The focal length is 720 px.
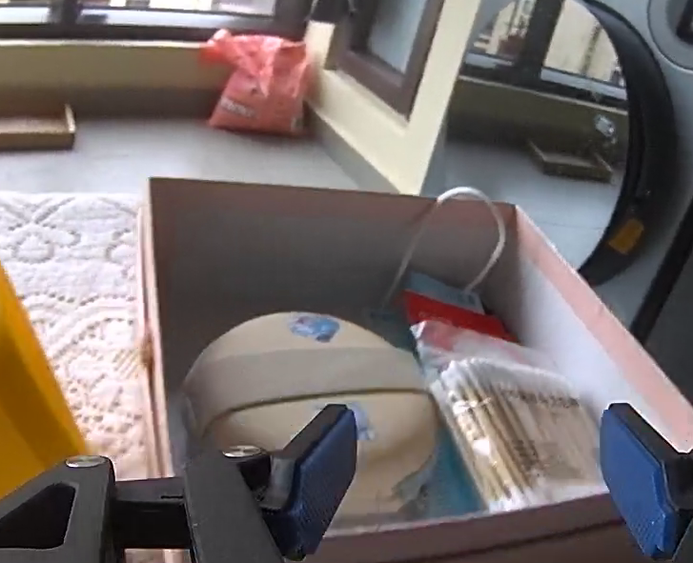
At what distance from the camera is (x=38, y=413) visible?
0.191 metres

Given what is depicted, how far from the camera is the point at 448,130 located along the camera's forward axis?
1.389m

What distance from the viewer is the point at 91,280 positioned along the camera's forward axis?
327mm

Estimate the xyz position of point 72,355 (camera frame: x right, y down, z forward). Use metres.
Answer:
(-0.115, 0.031, 0.284)

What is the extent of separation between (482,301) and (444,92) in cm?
123.3

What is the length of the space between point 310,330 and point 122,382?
3.15 inches

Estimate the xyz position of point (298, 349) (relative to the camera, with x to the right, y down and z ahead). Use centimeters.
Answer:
(-1.8, 2.6, 27.3)

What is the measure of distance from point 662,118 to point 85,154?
4.209 feet

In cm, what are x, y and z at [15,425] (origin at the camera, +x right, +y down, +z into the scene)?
(-9.6, 4.1, 18.6)

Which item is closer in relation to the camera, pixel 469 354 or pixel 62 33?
pixel 469 354

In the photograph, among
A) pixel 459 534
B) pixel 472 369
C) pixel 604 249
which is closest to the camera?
pixel 459 534

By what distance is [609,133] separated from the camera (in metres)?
0.970

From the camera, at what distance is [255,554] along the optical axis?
0.240ft

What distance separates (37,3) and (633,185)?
158.5 centimetres

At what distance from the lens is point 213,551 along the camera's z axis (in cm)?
7.4

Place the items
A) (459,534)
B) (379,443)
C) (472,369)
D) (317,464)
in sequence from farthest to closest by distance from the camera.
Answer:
1. (472,369)
2. (379,443)
3. (459,534)
4. (317,464)

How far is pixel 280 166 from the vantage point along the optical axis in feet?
5.950

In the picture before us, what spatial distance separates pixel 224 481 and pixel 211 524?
0.46 inches

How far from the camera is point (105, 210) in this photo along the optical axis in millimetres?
380

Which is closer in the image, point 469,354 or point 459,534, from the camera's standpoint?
point 459,534

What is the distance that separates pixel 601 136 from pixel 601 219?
0.405 feet

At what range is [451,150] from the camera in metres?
1.373

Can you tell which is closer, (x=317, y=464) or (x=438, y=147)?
(x=317, y=464)
